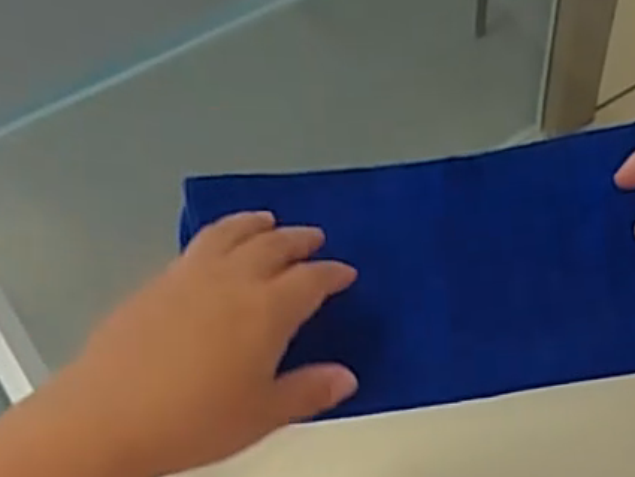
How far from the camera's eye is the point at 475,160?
487 millimetres

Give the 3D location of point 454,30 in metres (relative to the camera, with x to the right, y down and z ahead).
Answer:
(0.282, -0.425, 1.862)

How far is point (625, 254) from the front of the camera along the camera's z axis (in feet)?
1.45

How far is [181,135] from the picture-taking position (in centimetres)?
195.5

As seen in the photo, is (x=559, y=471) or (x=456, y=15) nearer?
(x=559, y=471)

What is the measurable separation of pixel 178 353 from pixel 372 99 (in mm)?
1651

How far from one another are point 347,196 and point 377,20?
145.8cm

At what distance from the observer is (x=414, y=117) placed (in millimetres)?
1950

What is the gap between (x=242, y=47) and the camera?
189.0 centimetres

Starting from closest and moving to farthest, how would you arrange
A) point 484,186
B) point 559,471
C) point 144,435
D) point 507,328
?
point 144,435, point 507,328, point 484,186, point 559,471

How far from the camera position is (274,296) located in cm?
36.8

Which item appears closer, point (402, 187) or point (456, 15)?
point (402, 187)

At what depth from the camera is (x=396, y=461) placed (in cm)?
72.4

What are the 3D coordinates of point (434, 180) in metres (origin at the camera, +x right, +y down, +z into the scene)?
(0.062, -0.031, 0.484)

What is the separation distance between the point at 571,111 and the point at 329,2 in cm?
110.4

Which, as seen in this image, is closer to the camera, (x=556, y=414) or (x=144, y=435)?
(x=144, y=435)

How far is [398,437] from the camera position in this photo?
2.381 feet

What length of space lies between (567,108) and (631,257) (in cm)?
41.2

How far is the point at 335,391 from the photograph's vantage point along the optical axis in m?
0.39

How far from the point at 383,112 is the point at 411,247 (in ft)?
4.99

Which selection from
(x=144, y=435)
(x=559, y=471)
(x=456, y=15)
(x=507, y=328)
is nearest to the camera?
(x=144, y=435)

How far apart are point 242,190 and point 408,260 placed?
0.306 ft

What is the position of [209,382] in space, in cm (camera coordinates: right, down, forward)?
(-3.9, 5.3, 34.0)
